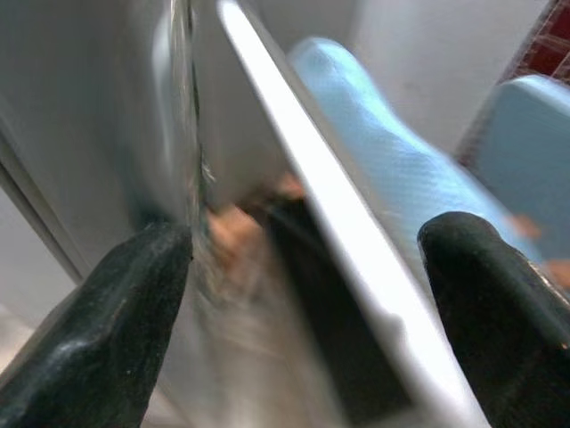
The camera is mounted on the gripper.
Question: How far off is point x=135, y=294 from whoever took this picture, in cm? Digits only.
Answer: 6.7

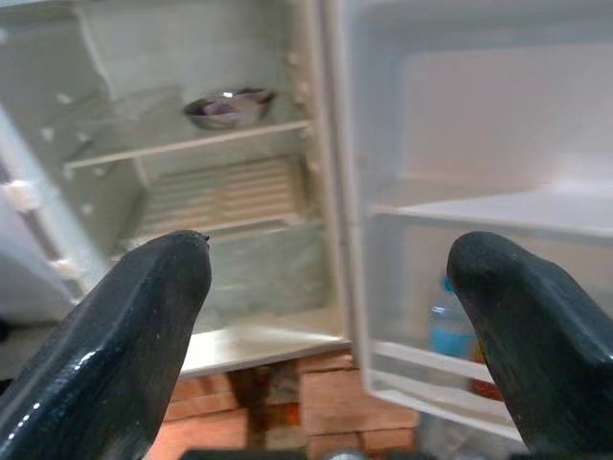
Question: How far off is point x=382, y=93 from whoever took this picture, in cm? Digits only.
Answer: 38.4

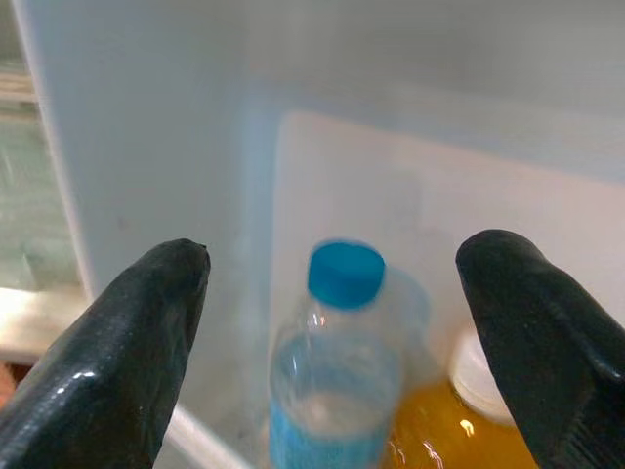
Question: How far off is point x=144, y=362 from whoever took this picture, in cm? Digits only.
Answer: 6.3

